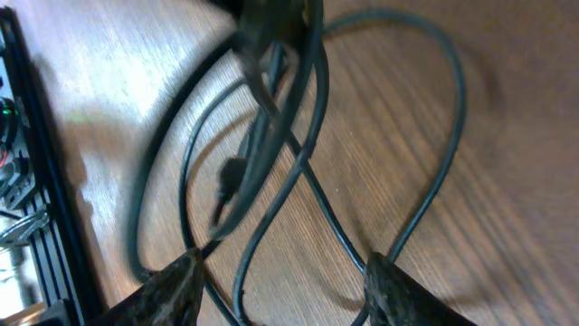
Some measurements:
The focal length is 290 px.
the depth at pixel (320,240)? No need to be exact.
About 8 inches.
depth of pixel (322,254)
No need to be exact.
About 8 inches.
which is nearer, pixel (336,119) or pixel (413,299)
Pixel (413,299).
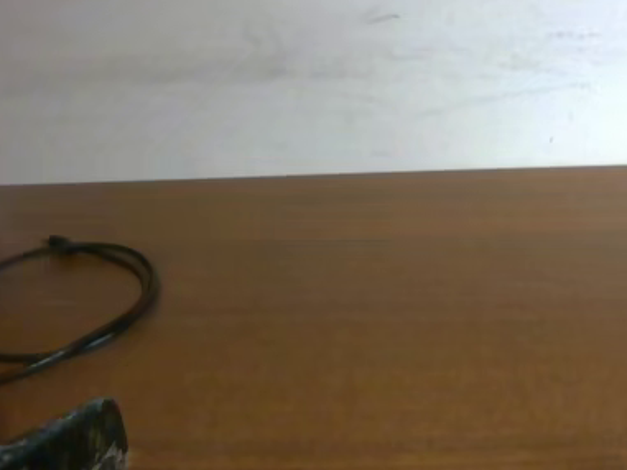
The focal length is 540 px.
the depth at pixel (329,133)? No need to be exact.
About 24 inches.
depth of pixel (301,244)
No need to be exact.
About 20 inches.
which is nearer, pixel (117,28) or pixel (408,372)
Pixel (408,372).
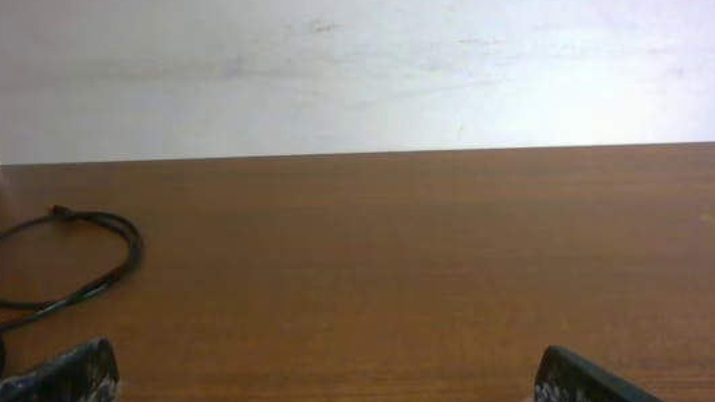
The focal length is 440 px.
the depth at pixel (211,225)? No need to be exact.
About 18 inches.
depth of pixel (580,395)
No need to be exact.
About 3 inches.
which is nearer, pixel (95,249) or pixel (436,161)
Pixel (95,249).
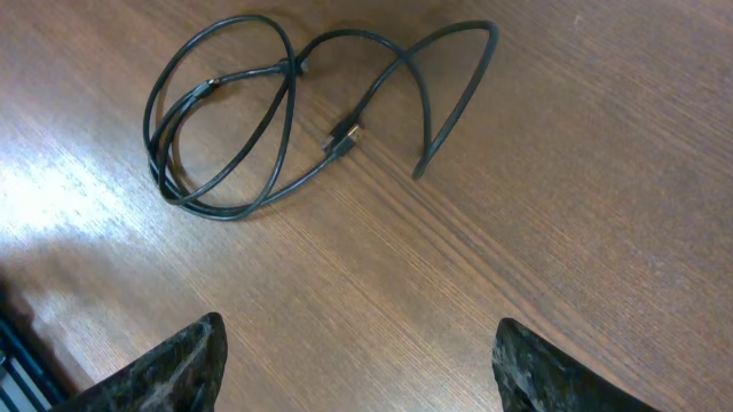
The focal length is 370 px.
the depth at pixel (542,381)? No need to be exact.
About 3 inches.
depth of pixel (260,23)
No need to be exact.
About 14 inches.
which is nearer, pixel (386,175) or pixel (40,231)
Pixel (386,175).
